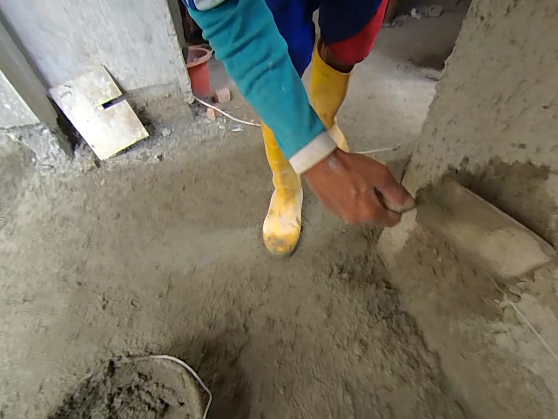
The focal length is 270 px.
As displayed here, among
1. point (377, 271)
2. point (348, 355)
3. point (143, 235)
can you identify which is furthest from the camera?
point (143, 235)

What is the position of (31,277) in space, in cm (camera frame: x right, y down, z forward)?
(-68.4, 18.8, 75.4)

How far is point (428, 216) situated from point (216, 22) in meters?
0.371

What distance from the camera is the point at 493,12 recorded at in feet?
0.996

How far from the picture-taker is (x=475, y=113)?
0.350 m

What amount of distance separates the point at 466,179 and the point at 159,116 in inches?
49.18

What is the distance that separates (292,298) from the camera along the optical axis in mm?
680

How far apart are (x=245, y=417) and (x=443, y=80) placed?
664 millimetres

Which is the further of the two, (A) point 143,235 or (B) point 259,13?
(A) point 143,235

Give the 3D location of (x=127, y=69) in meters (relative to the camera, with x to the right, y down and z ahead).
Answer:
(-0.597, -0.553, 1.075)

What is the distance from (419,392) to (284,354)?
0.902 ft

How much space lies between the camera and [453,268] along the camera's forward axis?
462 mm

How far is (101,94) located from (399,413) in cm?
137.1

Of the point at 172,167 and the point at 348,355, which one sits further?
the point at 172,167

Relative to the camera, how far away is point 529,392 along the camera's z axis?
37.3 cm

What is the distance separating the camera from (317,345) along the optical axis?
604 millimetres

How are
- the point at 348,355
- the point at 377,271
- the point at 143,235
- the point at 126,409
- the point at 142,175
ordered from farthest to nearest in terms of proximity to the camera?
the point at 142,175, the point at 143,235, the point at 377,271, the point at 348,355, the point at 126,409

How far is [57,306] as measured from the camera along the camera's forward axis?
681 millimetres

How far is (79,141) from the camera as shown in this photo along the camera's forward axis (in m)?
1.195

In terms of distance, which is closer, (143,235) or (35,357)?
(35,357)

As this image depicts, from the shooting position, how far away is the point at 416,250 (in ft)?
1.785

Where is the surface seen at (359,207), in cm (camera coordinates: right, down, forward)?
(9.7, -0.2, 32.9)

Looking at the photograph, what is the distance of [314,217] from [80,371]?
0.681m
